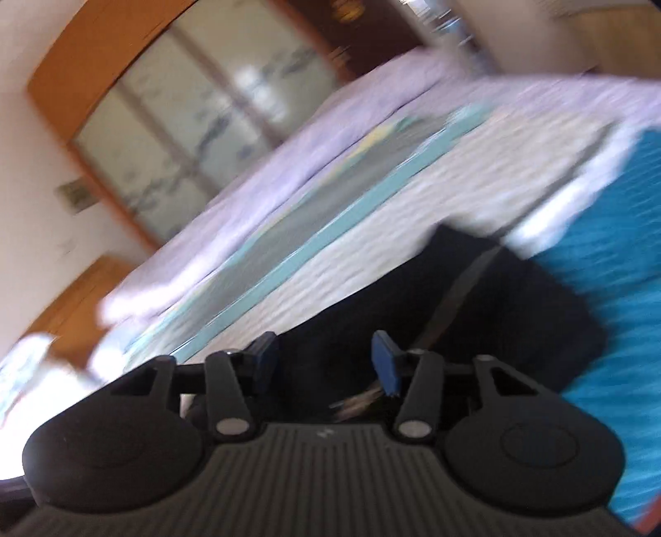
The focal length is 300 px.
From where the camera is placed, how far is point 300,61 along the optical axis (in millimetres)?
1928

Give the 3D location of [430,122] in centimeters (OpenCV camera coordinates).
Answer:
(24.9, -32.8, 62.3)

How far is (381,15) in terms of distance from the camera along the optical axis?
1.99m

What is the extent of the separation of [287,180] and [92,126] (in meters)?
2.21

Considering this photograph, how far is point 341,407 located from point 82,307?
70.12 inches

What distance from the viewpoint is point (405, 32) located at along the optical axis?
2.07 m

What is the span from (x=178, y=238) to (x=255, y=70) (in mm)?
1373

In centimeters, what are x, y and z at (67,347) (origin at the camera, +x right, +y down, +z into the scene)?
(-125.0, 40.1, 109.8)

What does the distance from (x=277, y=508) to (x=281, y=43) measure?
8.175ft

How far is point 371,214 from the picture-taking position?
53.3cm

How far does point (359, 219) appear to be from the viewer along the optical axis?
54.5 cm

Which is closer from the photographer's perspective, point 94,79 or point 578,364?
point 578,364

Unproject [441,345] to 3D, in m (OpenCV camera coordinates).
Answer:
(0.086, 0.057, 0.205)

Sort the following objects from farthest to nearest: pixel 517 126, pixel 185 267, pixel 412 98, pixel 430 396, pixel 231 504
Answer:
pixel 185 267 → pixel 412 98 → pixel 517 126 → pixel 430 396 → pixel 231 504

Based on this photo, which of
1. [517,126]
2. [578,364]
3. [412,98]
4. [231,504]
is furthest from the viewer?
[412,98]

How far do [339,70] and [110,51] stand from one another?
1873 mm

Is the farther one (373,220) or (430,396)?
(373,220)

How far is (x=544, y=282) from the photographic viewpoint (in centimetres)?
17.5

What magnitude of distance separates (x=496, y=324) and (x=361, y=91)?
1.06m

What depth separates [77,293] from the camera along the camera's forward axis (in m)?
1.40

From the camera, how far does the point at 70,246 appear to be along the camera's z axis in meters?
1.58

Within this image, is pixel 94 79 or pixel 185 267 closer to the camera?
pixel 185 267

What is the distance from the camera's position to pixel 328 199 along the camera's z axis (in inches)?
28.50
